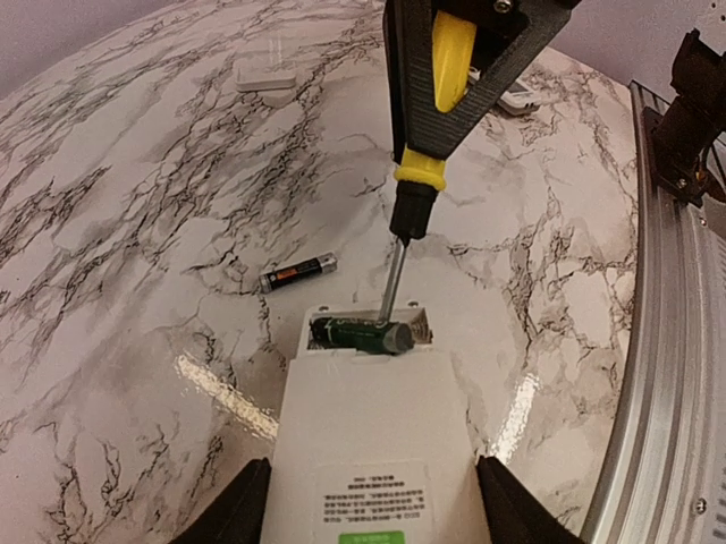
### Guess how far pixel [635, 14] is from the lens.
about 39.1 cm

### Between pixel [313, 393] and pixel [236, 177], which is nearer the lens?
pixel [313, 393]

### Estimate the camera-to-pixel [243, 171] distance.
about 24.6 cm

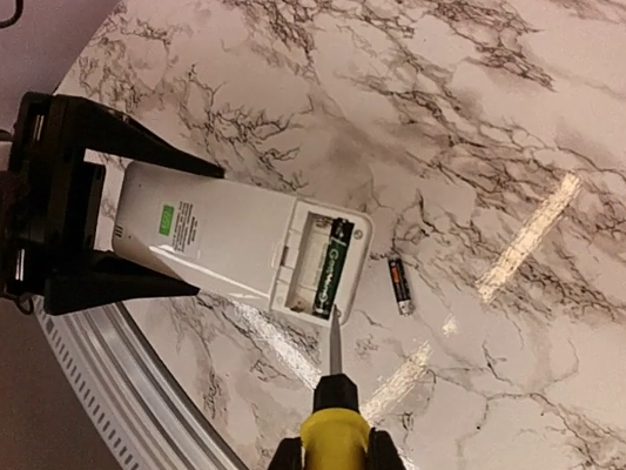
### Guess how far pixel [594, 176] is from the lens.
about 23.4 cm

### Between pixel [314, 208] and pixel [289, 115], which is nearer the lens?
pixel [314, 208]

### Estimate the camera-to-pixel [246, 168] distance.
about 33.9 cm

